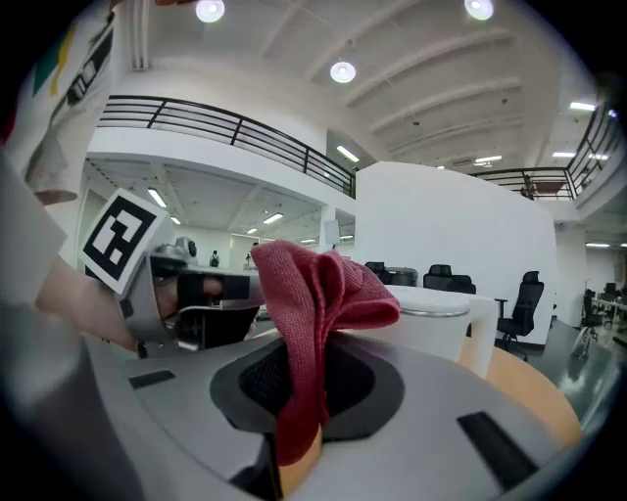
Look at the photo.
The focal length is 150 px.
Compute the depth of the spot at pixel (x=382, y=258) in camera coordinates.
304.5 cm
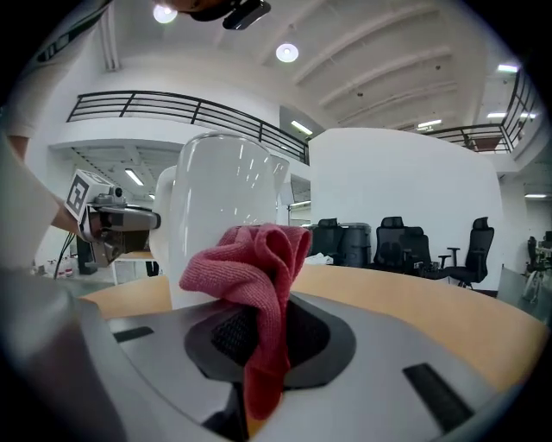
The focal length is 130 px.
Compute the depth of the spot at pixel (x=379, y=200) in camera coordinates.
207.8 cm
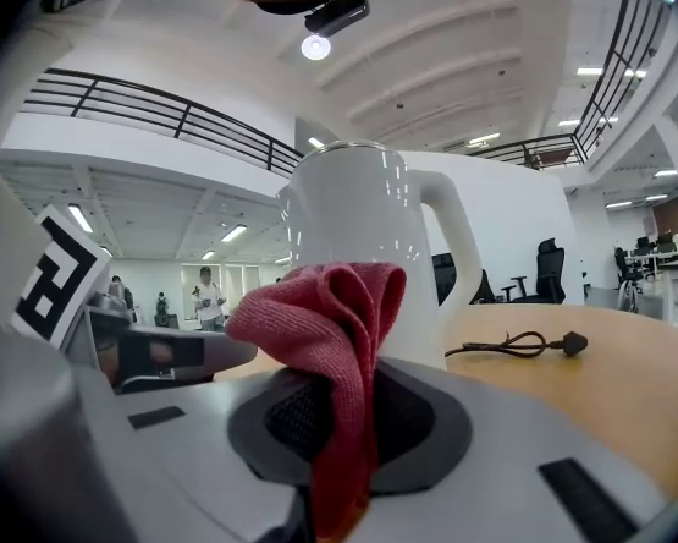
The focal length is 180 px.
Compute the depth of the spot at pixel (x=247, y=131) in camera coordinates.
277.5 cm
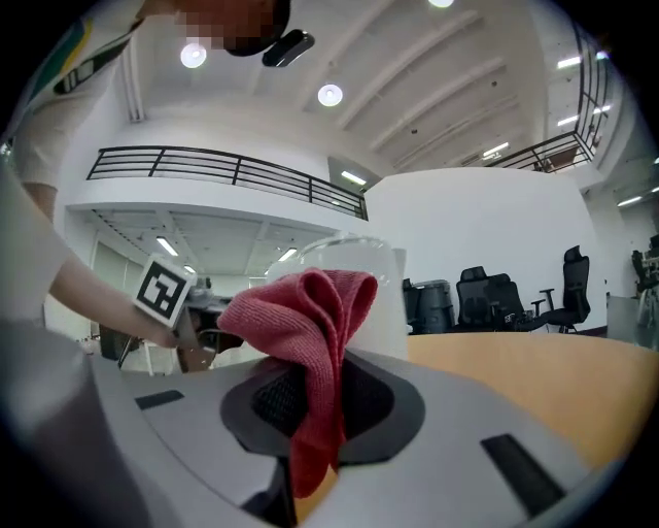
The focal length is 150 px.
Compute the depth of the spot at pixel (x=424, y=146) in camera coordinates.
437.9 cm
